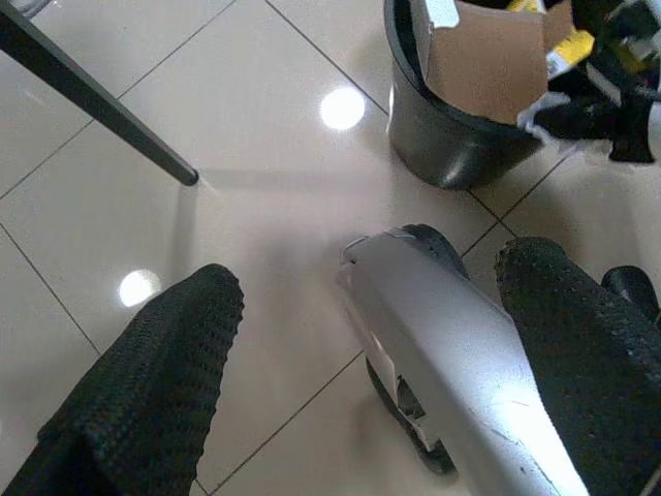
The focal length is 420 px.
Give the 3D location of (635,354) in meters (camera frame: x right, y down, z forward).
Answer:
(0.044, 0.016, 0.061)

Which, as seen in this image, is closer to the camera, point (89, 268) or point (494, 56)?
point (494, 56)

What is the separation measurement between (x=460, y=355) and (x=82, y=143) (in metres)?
0.710

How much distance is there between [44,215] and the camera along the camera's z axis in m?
0.659

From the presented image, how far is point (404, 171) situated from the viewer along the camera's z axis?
641 mm

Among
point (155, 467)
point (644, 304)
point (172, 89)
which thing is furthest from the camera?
point (172, 89)

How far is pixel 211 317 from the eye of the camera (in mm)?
84

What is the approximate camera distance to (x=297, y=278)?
622 mm

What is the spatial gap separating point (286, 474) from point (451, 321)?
0.491 m

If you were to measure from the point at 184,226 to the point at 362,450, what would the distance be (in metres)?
0.418

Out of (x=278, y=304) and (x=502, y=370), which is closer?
(x=502, y=370)

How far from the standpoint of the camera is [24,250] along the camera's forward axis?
2.137 feet

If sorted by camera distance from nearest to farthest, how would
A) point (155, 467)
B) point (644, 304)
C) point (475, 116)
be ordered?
point (155, 467) < point (475, 116) < point (644, 304)

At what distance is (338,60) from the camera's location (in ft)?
2.215

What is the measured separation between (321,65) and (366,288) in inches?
20.55

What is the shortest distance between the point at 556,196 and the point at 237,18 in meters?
0.584

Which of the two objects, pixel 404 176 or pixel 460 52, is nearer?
pixel 460 52

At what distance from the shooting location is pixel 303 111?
26.13 inches

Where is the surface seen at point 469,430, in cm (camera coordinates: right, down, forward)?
(5.1, 6.9, 15.8)

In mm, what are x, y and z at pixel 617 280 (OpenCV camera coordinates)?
(393, 44, 581)

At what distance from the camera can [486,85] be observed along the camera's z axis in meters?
0.413

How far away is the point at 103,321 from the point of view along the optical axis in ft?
2.062

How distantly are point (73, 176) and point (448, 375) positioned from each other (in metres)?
0.698
